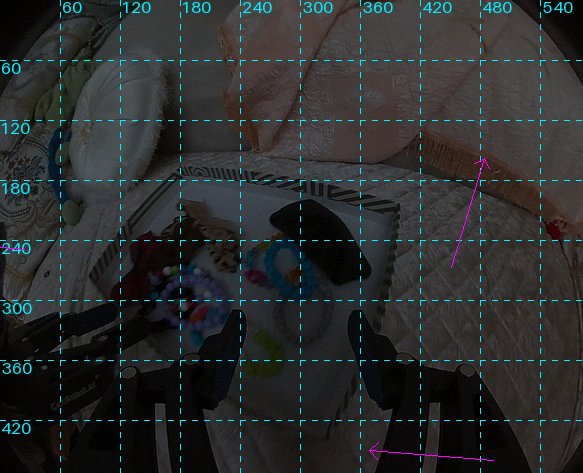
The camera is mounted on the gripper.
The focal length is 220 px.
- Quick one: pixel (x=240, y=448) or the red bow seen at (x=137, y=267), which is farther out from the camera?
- Looks like the red bow seen at (x=137, y=267).
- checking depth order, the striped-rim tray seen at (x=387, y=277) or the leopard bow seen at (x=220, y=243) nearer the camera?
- The striped-rim tray is in front.
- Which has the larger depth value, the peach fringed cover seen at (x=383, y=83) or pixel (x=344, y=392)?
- I think the peach fringed cover seen at (x=383, y=83).
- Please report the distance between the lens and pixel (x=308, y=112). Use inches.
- Around 11.7 inches.
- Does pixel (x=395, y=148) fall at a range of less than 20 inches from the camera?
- yes
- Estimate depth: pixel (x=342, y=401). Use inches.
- It's roughly 5.1 inches from the lens.
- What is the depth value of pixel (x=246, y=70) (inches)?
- 9.8 inches, roughly.
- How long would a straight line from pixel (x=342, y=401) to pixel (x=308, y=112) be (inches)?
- Close to 14.5 inches.
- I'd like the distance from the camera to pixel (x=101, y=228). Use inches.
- I'd say 12.7 inches.
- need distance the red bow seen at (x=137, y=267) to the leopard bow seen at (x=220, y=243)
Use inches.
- It comes to 4.8 inches.
